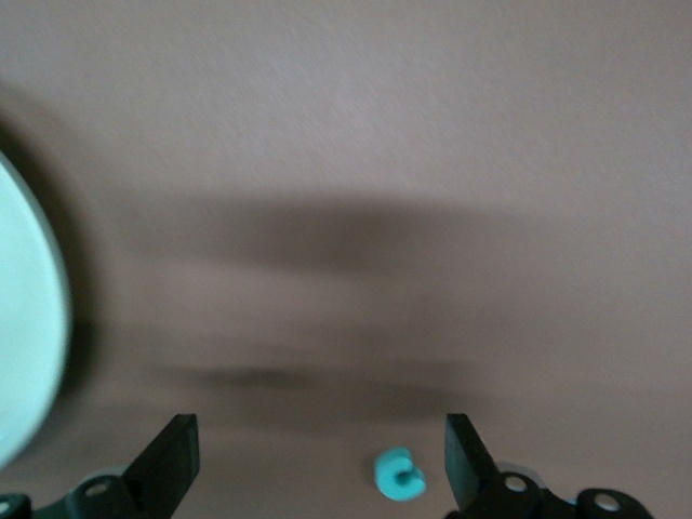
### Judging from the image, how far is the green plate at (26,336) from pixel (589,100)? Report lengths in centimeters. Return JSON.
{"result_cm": 26.5}

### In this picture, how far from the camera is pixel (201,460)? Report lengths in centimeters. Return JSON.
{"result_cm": 21.2}

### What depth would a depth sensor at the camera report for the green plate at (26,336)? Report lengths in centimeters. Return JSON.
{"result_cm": 18.3}

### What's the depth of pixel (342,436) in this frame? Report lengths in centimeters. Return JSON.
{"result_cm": 21.1}

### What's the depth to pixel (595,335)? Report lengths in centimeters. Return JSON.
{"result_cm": 20.1}

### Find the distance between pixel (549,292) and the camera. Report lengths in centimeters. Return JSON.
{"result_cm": 19.5}

